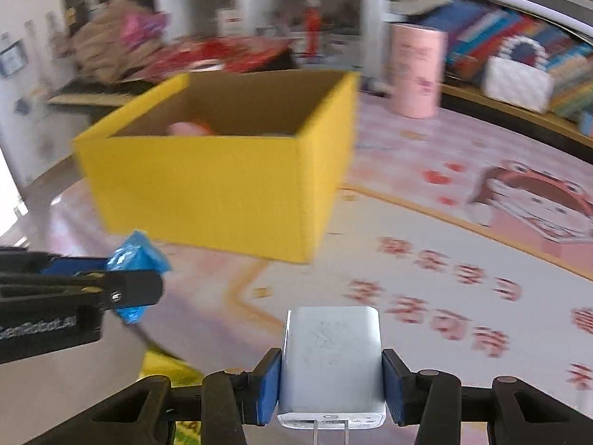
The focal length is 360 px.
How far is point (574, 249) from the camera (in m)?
0.33
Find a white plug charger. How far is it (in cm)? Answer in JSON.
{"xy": [331, 361], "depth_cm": 12.3}
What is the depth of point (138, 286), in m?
0.15
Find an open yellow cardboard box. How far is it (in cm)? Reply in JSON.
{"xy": [219, 190], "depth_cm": 26.6}
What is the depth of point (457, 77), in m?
0.61
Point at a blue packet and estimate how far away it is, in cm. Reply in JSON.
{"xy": [136, 254], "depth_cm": 17.1}
